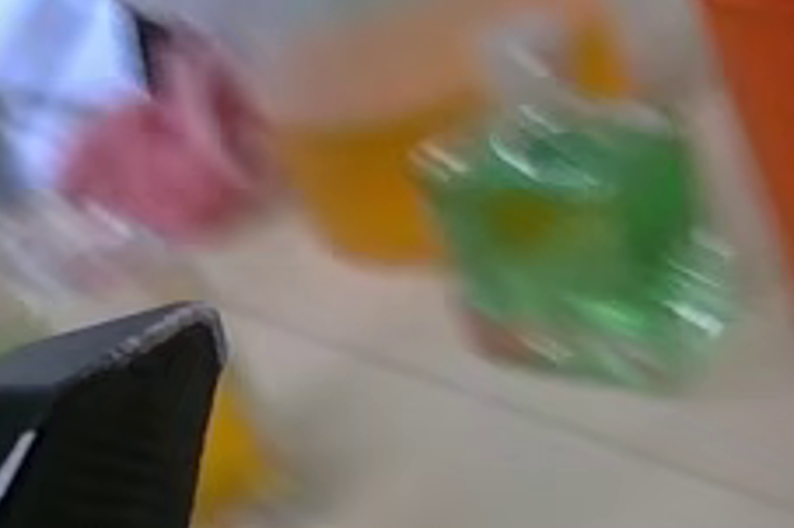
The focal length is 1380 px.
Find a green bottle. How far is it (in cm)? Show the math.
Location: (592, 264)
Edge pixels: (496, 26), (636, 388)
Span in the image = √((636 − 496)² + (388 − 26)²) = 388 px
True span ≈ 13.8 cm
Distance = focal length × true span / span in the image = 1380 × 13.8 / 388 = 49.1 cm
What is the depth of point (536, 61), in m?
0.467
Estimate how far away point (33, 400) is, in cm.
7.2
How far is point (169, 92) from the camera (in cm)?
73.0
